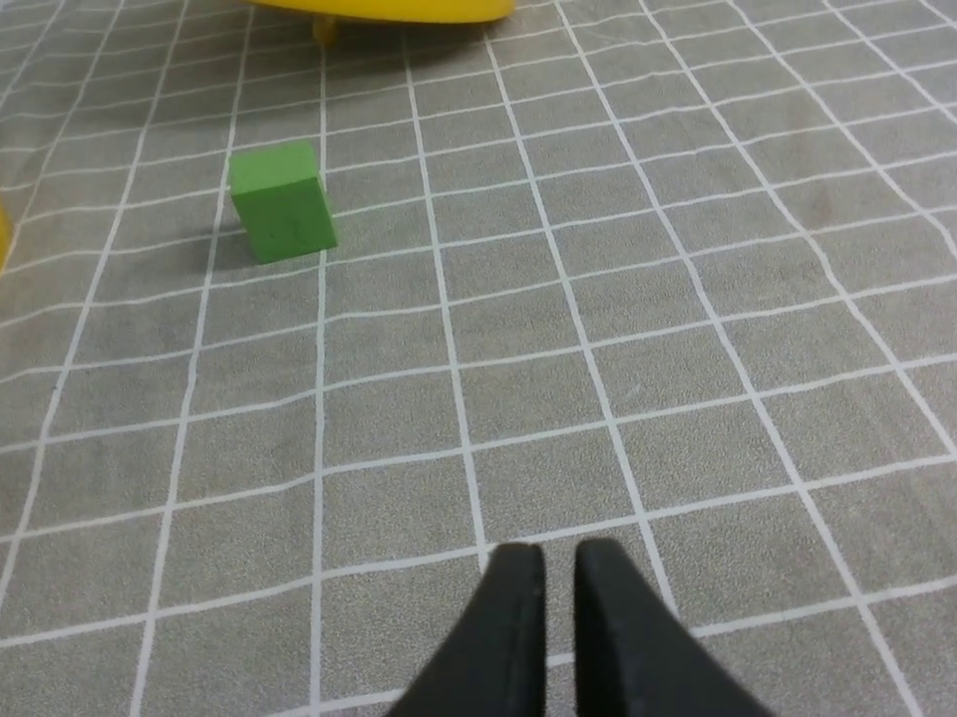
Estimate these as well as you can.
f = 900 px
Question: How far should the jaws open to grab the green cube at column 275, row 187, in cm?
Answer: about 3.6 centimeters

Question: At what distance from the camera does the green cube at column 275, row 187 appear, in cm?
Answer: about 37.5 centimeters

